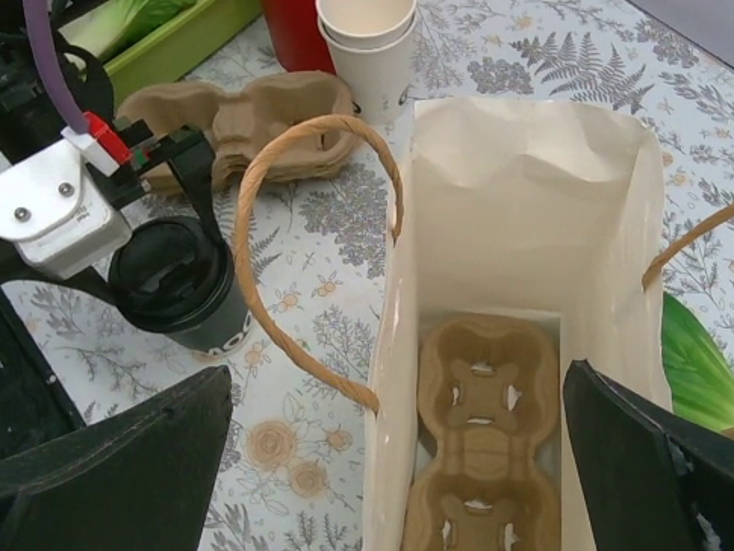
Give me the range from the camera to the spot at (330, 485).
0.461m

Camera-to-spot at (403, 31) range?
0.511m

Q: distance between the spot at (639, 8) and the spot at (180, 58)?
0.508m

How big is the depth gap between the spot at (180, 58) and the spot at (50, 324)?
0.093m

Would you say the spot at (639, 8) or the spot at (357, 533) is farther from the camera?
the spot at (639, 8)

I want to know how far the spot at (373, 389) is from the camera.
0.221m

